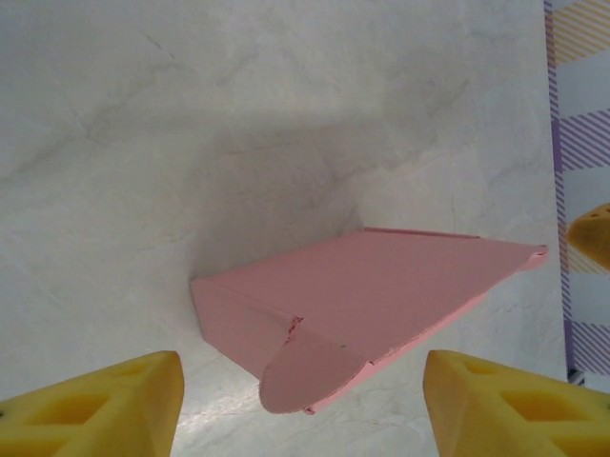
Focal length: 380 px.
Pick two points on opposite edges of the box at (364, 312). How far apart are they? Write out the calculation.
Real span ≈ 18.6 cm
Edge pixels: (225, 354), (544, 260)
Span in the image = √((544 − 225)² + (354 − 260)²) = 333 px
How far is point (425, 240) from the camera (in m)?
0.25
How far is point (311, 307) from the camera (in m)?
0.17
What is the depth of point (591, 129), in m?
0.59
